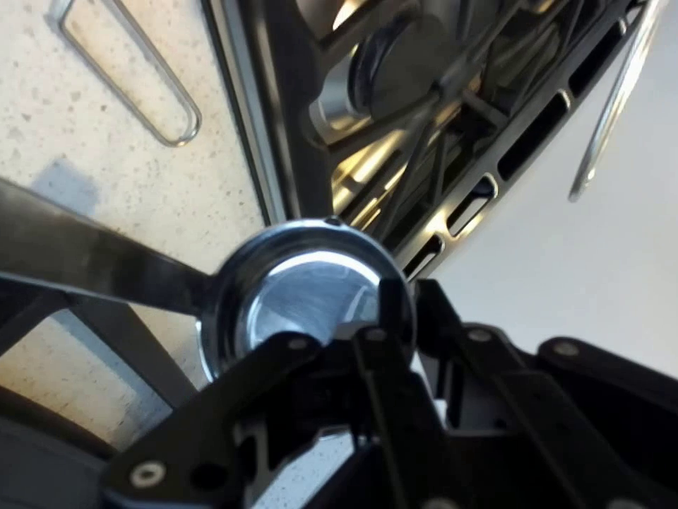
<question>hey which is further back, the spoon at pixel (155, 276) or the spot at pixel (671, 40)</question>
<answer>spot at pixel (671, 40)</answer>
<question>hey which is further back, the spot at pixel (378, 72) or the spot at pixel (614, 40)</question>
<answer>spot at pixel (614, 40)</answer>
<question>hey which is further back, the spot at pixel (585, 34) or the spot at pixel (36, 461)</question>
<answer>spot at pixel (585, 34)</answer>
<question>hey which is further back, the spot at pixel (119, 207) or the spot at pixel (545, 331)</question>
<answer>spot at pixel (545, 331)</answer>
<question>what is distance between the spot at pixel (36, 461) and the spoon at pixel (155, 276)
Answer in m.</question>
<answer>0.158</answer>
